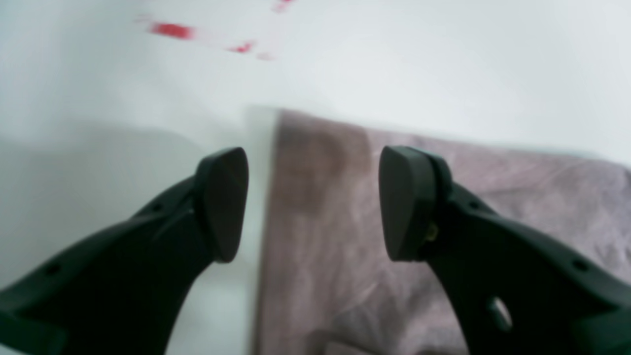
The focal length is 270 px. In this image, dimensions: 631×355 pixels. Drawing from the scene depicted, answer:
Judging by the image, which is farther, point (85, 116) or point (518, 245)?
point (85, 116)

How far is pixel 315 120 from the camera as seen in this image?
0.145 metres

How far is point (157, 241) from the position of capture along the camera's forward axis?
0.221 ft

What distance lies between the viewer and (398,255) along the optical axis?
0.288 ft

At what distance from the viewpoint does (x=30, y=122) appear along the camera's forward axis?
0.440 ft

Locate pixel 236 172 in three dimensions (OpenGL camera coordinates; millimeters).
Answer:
(-33, 3, -104)

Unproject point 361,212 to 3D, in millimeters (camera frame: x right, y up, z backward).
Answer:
(21, -16, -138)

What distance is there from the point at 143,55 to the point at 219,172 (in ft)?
0.361

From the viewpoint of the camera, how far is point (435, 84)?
15.1 centimetres

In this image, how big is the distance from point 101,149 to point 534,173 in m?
0.228

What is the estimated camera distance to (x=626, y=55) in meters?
0.157

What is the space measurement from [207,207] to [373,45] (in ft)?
0.425

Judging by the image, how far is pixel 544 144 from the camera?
147mm

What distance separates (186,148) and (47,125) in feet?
0.235

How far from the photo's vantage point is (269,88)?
0.483 ft

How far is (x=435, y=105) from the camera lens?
0.489ft

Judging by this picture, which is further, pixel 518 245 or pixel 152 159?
pixel 152 159

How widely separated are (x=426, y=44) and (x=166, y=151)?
0.155 meters

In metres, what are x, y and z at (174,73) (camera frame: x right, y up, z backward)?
(-0.081, 0.059, -0.147)

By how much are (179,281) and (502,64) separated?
7.54 inches

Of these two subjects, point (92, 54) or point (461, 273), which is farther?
point (92, 54)
